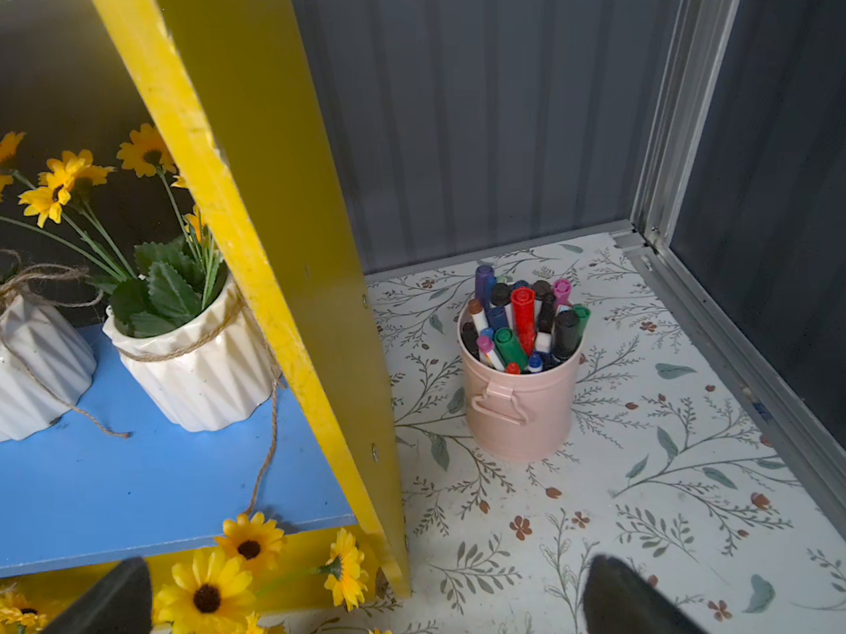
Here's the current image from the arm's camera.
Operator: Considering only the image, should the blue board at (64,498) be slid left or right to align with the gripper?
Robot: right
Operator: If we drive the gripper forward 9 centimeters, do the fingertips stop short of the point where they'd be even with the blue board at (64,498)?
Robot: yes
